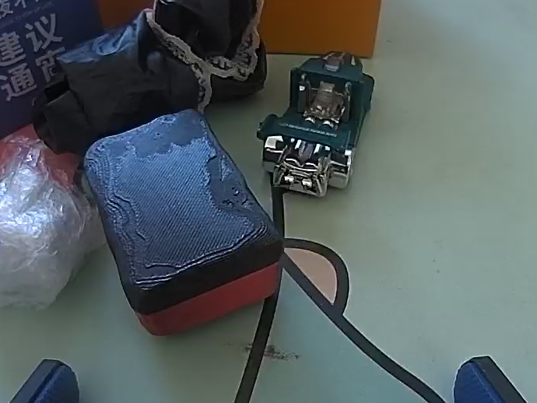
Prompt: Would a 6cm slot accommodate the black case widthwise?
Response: Yes

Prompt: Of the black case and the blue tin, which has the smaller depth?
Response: The black case

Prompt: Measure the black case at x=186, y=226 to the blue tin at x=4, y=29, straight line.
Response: About 11.1cm

